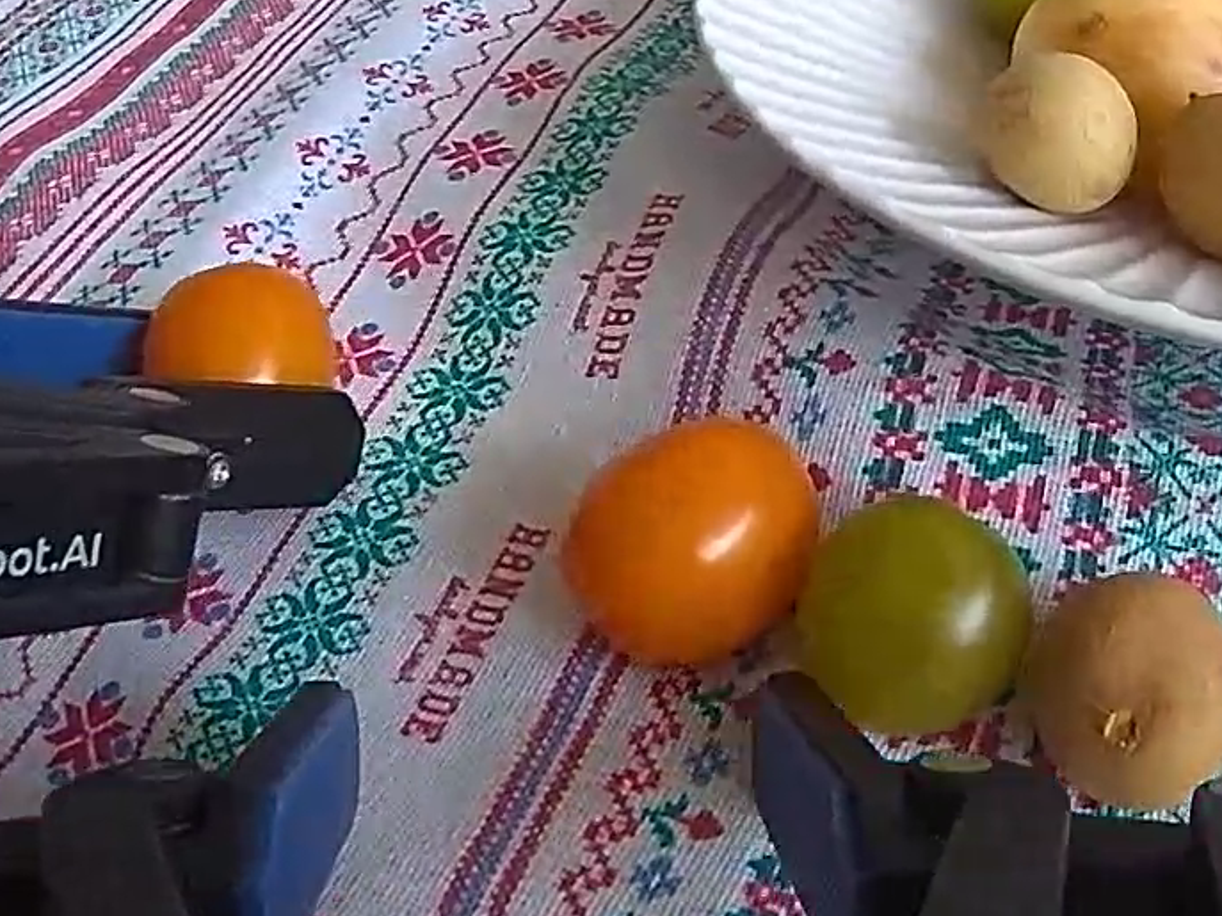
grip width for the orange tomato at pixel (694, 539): 1.3 inches.
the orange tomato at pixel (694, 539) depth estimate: 6.6 inches.
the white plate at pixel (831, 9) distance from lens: 9.6 inches.
